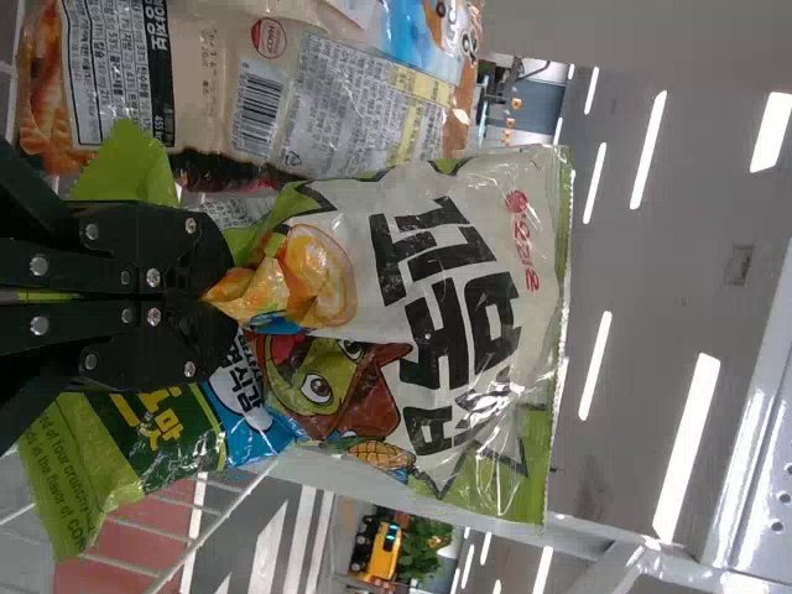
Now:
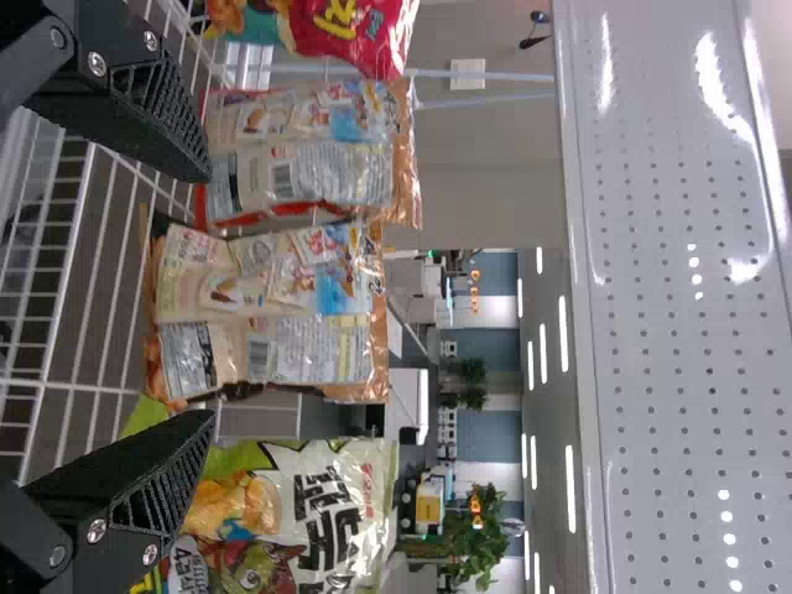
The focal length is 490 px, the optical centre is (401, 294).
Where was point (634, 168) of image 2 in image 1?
out of view
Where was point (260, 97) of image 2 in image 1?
out of view
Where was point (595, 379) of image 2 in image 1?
out of view
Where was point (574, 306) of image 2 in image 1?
out of view
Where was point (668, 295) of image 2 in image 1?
out of view
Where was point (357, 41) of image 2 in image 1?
out of view
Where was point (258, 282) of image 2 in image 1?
out of view
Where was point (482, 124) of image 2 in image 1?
out of view
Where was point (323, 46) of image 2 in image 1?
out of view
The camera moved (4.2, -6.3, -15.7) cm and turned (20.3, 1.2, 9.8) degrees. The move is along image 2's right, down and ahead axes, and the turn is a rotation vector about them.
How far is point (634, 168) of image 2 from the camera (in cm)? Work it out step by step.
Same point in image 1: out of view, so can't triangulate
Depth: about 45.7 cm
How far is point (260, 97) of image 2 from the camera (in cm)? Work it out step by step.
Same point in image 1: out of view, so can't triangulate
Depth: about 46.0 cm
